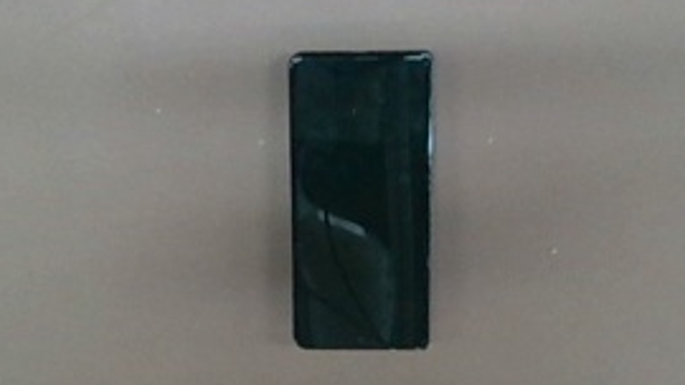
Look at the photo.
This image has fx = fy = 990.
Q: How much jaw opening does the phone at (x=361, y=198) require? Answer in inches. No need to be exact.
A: 3 in.
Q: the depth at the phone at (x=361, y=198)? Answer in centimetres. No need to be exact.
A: 50 cm.
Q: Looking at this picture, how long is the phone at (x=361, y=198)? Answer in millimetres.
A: 158 mm.
